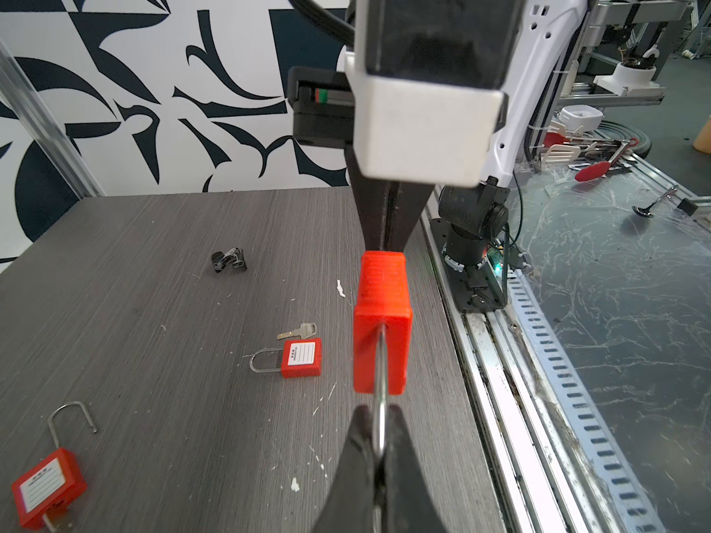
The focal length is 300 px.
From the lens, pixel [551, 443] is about 0.30 m away.
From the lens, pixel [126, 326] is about 0.44 m away.
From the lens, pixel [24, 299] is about 0.49 m away.
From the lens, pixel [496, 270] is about 0.46 m away.
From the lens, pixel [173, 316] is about 0.45 m away.
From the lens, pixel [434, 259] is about 0.49 m away.
